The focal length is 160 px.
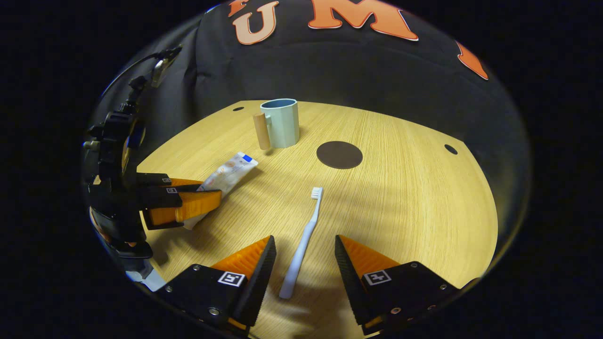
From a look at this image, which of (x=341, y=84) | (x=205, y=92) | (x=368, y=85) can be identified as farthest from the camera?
(x=205, y=92)

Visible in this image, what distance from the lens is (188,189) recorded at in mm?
173

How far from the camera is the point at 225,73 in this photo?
0.57 metres

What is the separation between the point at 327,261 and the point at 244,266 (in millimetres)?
95

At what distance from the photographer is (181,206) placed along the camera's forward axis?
12.3 centimetres

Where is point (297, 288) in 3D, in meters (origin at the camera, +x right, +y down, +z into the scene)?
(-0.006, 0.136, 0.115)

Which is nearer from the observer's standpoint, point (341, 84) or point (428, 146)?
point (428, 146)

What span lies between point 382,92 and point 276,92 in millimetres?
458

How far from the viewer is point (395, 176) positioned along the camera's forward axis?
227mm

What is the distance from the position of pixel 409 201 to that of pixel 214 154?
405 mm

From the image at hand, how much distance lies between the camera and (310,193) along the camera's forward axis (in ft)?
0.70

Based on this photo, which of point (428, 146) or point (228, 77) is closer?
point (428, 146)

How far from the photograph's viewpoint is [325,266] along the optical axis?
0.14 meters

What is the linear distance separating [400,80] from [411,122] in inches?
7.08

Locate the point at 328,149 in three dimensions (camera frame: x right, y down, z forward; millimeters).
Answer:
(49, -54, 292)

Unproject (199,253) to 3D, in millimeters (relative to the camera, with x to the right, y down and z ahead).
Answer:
(-141, 122, 141)

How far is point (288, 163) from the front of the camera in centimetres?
26.8

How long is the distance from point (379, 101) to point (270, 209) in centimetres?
51.7

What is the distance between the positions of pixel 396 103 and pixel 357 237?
19.72 inches

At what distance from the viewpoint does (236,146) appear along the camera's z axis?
0.33 meters

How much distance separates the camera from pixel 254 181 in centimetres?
23.9

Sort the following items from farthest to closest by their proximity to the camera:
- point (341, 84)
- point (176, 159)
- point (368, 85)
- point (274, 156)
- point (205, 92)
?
1. point (205, 92)
2. point (341, 84)
3. point (368, 85)
4. point (176, 159)
5. point (274, 156)

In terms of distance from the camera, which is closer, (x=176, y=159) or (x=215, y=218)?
(x=215, y=218)
